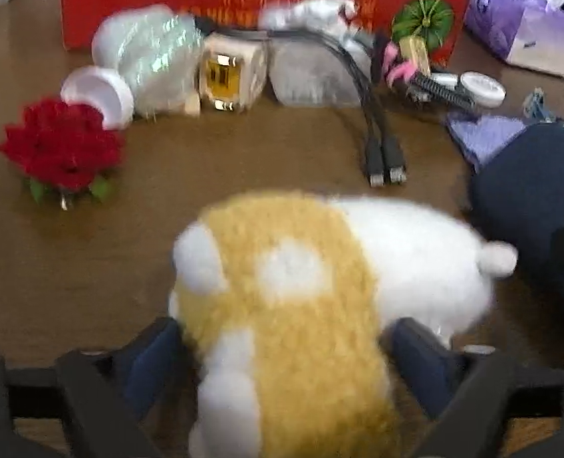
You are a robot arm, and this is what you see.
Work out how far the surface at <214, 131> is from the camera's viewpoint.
~27.5 centimeters
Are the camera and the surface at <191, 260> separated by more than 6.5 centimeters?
yes
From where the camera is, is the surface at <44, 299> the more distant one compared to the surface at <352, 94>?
no
